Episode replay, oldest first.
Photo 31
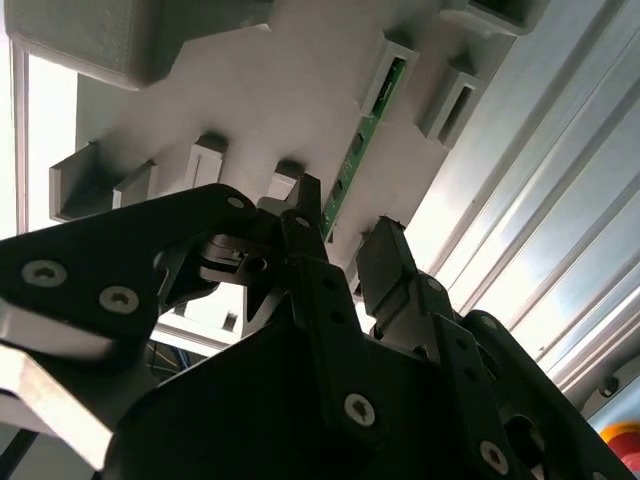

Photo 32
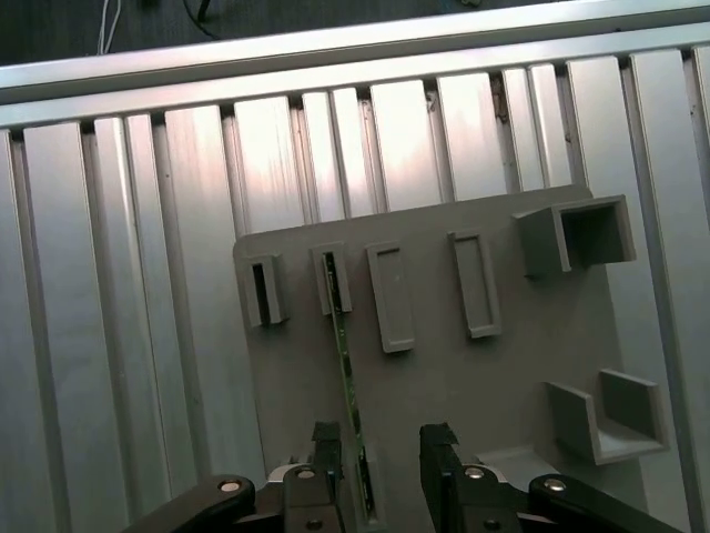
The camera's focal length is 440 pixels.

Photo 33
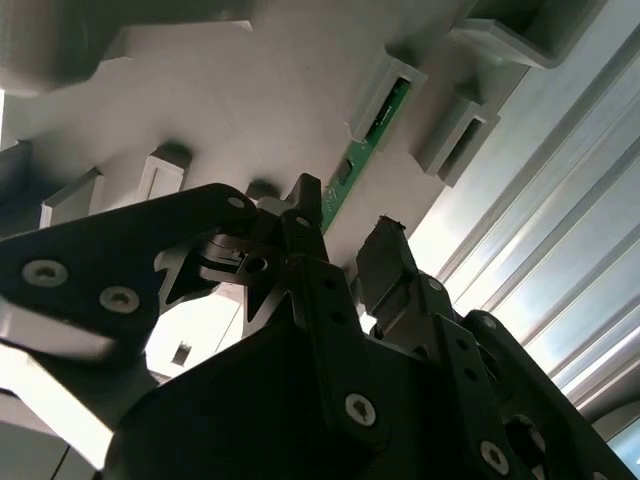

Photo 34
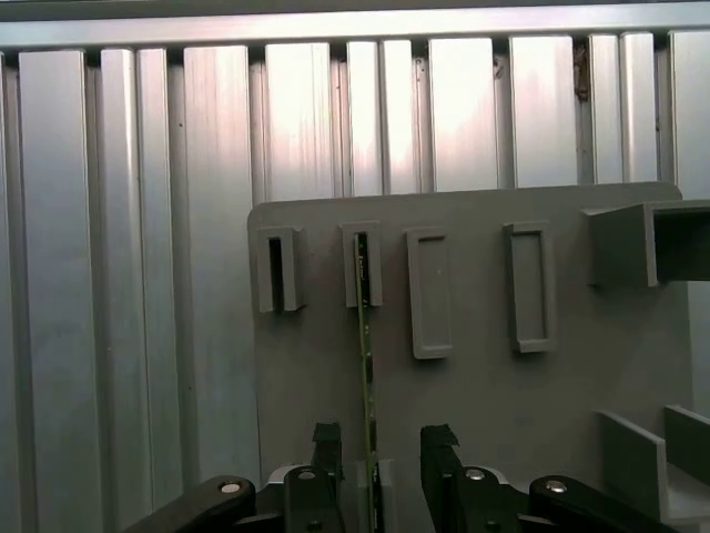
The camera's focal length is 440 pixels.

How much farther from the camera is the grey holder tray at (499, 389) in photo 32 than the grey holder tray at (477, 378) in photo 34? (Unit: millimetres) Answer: 38 mm
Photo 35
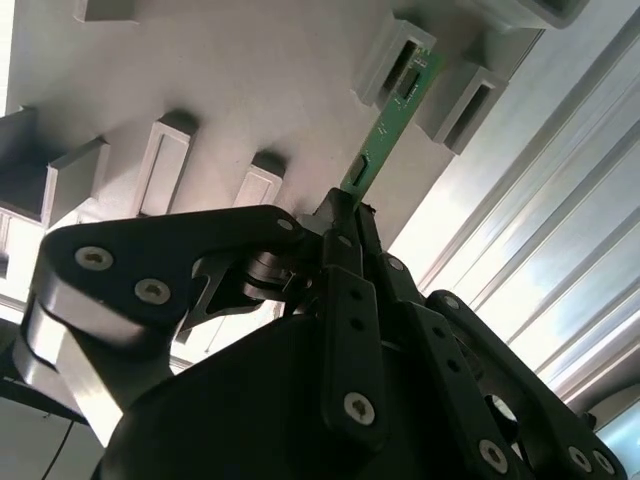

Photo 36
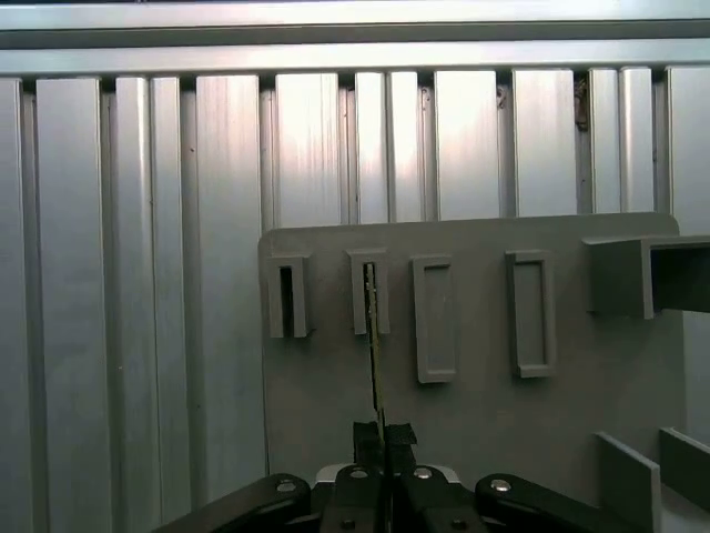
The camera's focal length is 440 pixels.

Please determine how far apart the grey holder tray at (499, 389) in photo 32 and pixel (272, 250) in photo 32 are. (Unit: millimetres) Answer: 148 mm
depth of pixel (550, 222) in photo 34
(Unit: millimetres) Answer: 206 mm
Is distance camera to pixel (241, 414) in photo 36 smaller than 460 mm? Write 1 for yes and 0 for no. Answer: 1
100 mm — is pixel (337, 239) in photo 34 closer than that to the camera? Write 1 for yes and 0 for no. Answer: 0
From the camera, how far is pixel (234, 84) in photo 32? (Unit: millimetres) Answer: 252 mm
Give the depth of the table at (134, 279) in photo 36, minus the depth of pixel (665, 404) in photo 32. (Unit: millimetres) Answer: -36 mm
